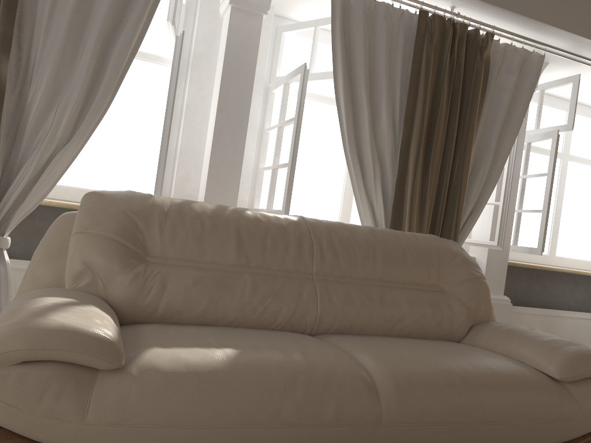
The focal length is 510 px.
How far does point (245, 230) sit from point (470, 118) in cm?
180

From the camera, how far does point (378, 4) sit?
2.95m

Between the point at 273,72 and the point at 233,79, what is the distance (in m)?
0.63

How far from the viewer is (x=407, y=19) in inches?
119

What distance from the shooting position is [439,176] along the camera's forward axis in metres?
3.12

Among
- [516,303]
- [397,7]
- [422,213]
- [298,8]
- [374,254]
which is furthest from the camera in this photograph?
[516,303]

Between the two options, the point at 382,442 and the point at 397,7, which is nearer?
the point at 382,442

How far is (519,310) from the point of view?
4.22 m

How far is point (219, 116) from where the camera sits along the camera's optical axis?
3.02m

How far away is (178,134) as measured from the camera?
11.2 ft

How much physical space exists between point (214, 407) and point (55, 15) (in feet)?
6.58

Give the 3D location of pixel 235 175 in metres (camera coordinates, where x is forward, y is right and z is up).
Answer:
(3.06, -0.36, 0.28)

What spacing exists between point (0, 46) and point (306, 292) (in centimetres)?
171

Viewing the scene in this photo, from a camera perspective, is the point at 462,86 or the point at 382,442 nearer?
the point at 382,442

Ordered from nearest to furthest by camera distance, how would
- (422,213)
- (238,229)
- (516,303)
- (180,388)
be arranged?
(180,388)
(238,229)
(422,213)
(516,303)

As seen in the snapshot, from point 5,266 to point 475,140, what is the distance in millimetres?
2697

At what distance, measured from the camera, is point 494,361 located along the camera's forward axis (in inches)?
70.4

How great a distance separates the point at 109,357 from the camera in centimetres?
123

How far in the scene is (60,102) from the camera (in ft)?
7.82

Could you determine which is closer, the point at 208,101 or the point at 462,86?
the point at 462,86

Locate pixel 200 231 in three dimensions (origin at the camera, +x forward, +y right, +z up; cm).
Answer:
(191, -35, -4)

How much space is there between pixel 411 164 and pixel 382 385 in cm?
171

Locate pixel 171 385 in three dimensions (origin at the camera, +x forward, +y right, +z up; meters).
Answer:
(1.27, -0.31, -0.41)
